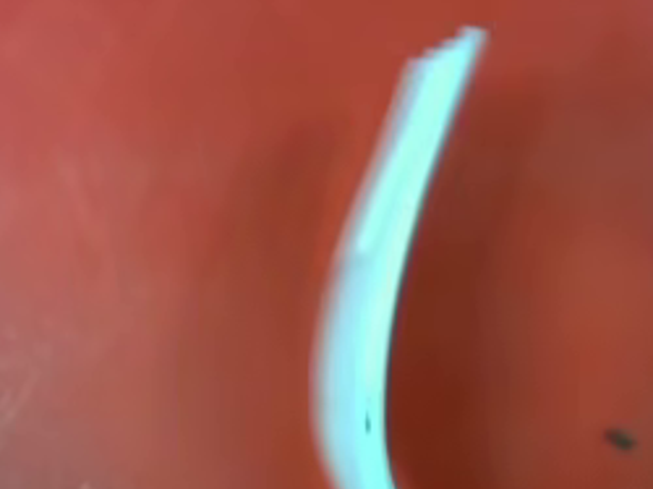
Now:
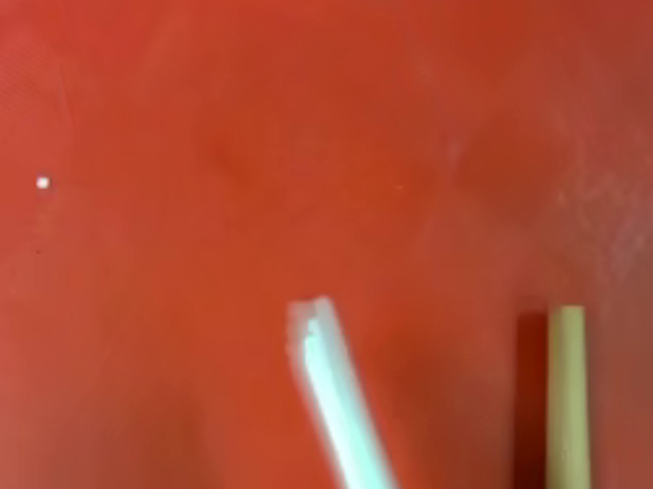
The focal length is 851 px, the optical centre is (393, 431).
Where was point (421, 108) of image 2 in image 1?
out of view
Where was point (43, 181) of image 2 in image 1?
out of view
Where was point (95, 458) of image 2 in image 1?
[344, 163]
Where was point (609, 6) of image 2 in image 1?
out of view
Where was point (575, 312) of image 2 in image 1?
out of view
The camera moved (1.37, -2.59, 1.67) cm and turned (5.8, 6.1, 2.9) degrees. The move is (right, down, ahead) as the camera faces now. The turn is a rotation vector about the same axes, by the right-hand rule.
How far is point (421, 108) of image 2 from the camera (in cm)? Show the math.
Match in image 1: out of view, so can't triangulate
Depth by eye ≈ 10.1 cm
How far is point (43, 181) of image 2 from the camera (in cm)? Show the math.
Match in image 1: out of view, so can't triangulate
Depth by eye ≈ 9.3 cm
